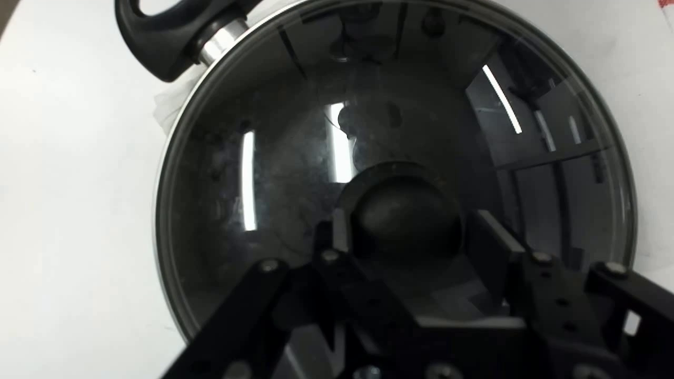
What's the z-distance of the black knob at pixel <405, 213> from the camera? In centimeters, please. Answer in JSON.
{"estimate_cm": 15.6}
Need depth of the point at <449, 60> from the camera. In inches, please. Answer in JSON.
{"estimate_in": 8.1}
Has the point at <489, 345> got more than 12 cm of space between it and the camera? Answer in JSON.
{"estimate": false}
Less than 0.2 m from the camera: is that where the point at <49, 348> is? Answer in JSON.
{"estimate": false}
